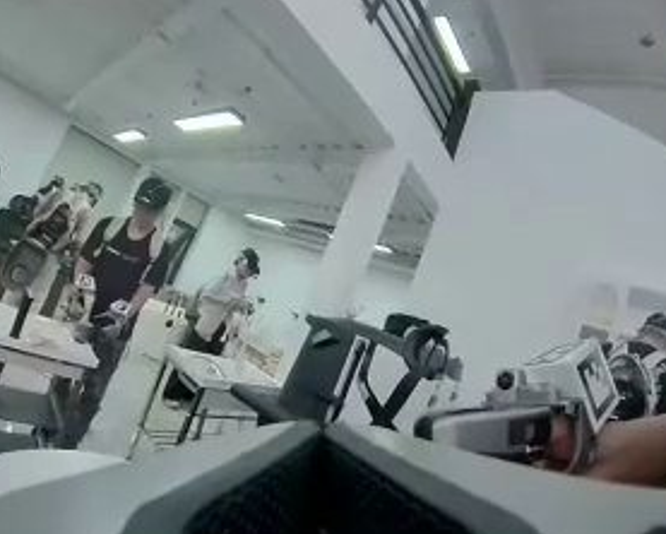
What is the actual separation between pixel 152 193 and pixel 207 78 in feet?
6.750

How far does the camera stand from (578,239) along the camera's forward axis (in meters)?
2.481

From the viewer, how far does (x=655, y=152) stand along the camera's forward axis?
232.1 centimetres

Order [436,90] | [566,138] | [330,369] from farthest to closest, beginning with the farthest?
[436,90] → [566,138] → [330,369]

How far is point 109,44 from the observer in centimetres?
297.7

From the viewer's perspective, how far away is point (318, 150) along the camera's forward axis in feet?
12.517

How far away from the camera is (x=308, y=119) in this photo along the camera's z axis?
328.0 cm

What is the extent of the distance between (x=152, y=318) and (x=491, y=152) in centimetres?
426.6

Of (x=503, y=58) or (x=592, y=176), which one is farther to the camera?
(x=503, y=58)

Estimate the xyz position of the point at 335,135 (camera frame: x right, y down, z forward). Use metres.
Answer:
(0.028, -1.289, 3.432)

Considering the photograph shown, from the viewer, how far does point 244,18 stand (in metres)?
2.078

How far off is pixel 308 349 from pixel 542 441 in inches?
63.70

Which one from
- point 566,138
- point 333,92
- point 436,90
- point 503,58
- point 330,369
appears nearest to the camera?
point 330,369

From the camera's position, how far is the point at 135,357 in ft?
12.842

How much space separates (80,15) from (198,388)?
351.3cm

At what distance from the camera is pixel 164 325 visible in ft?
14.284

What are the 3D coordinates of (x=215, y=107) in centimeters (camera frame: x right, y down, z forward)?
(-131.7, -180.0, 374.8)

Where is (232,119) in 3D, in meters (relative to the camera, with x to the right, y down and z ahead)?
(-0.912, -1.346, 3.076)

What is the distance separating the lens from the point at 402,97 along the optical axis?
8.392 feet

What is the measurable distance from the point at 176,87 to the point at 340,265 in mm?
2867

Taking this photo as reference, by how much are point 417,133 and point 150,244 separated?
2163 mm

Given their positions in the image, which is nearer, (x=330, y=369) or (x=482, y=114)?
(x=330, y=369)

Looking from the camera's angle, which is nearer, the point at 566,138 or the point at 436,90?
the point at 566,138
